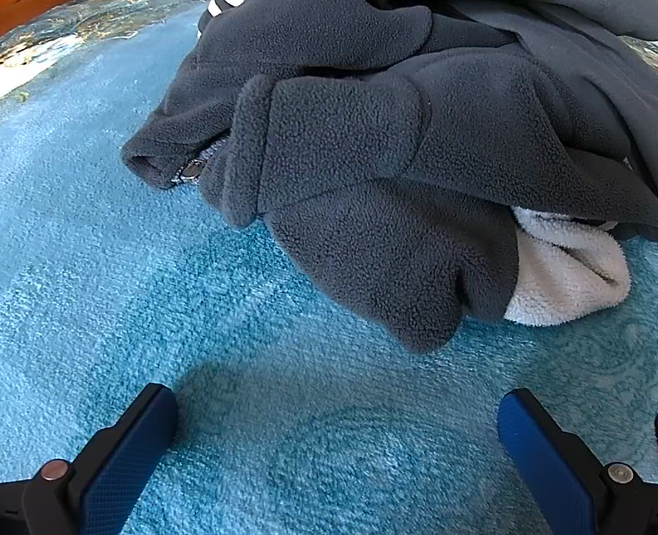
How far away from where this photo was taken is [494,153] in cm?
8.9

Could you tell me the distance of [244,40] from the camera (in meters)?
0.119

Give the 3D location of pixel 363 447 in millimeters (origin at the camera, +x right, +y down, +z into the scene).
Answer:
(9, 49, 97)

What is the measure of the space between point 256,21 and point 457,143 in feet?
0.280

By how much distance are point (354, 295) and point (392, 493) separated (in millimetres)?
55

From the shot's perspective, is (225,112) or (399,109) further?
(225,112)

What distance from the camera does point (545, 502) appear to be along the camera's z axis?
0.067m

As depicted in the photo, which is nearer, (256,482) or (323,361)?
(256,482)

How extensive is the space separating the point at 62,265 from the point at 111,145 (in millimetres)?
88

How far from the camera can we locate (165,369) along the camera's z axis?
0.108 metres

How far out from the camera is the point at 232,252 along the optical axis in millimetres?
137

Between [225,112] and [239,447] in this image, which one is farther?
[225,112]

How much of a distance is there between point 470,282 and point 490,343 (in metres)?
0.031

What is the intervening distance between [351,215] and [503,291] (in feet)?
0.155

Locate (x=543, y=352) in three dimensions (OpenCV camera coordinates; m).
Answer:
(0.073, 0.029, 0.114)

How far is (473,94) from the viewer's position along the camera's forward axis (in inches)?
3.51

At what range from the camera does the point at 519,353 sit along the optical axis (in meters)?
0.114

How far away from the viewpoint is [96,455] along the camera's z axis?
0.220 feet

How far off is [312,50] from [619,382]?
0.526 ft

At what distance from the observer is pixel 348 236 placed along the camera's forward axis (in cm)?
10.1

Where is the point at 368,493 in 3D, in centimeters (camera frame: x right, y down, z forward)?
(1.0, 6.0, 8.9)
